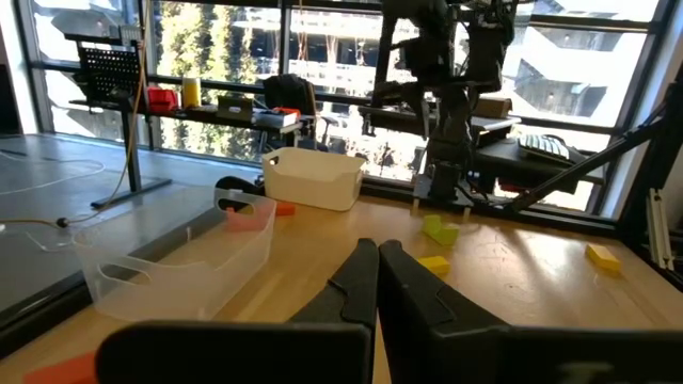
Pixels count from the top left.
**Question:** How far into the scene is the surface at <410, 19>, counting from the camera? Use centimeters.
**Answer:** Around 49.5 centimeters.

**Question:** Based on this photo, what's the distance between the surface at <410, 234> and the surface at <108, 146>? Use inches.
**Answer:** ~181.6 inches

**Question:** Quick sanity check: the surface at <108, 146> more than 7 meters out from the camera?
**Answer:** no

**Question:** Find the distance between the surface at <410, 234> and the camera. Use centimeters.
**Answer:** Depth: 61.2 centimeters.

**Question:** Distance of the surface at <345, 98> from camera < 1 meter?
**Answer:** no

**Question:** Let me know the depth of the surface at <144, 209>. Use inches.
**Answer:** It's 17.1 inches away.

